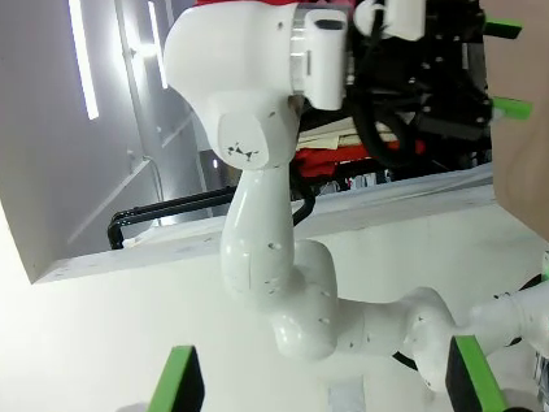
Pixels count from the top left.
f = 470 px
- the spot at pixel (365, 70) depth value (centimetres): 36.9
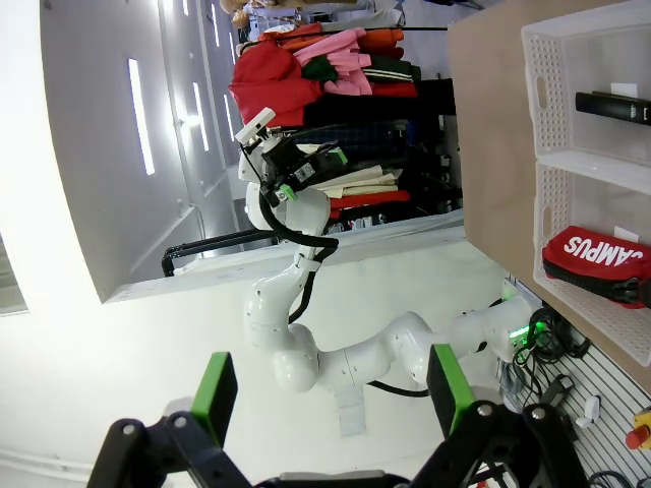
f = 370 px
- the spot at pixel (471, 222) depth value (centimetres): 95.1
